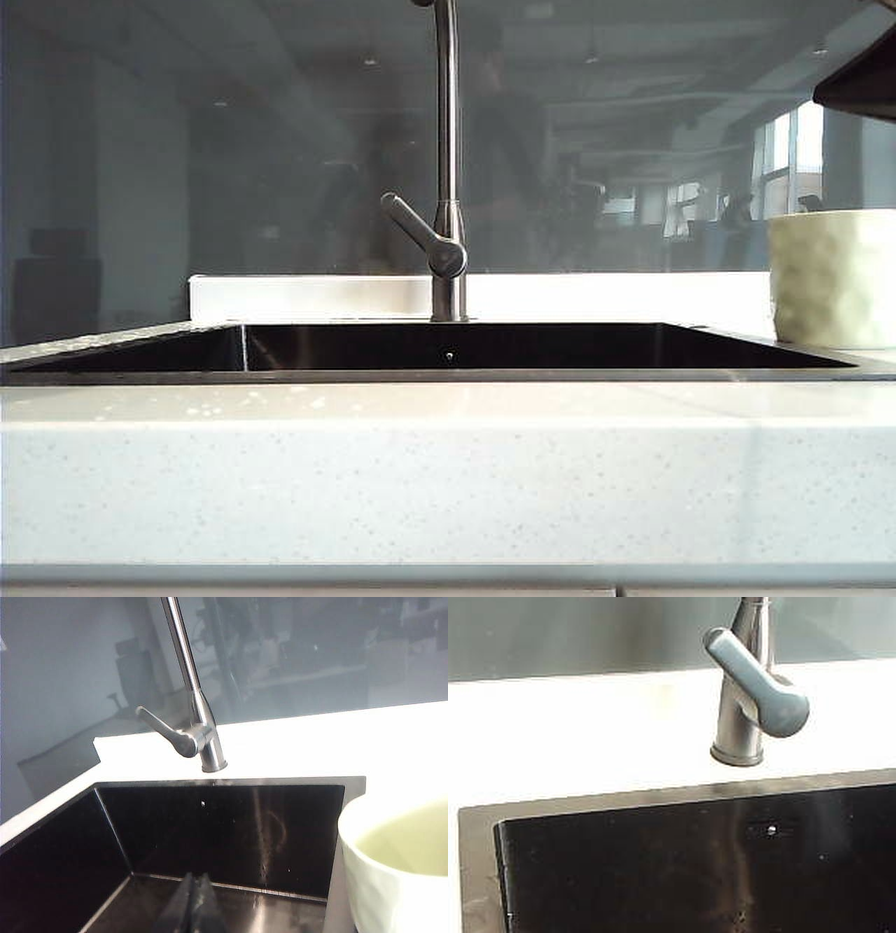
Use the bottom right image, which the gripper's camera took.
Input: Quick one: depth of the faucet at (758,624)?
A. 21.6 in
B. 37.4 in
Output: A
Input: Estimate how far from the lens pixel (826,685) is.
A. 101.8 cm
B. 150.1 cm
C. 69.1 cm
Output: C
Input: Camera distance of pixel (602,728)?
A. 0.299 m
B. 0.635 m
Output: B
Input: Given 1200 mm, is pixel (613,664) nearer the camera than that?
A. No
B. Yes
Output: B
